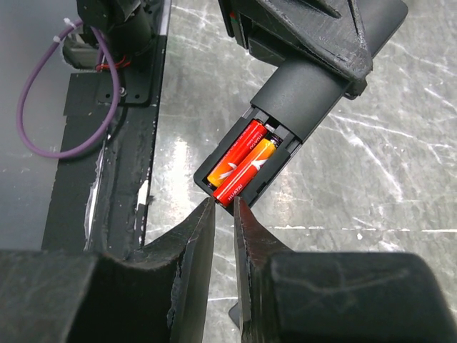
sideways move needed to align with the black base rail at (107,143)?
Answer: 16.0 centimeters left
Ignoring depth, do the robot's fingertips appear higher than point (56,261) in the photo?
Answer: yes
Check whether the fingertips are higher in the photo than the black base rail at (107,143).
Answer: no
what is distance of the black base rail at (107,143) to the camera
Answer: approx. 36.4 centimeters
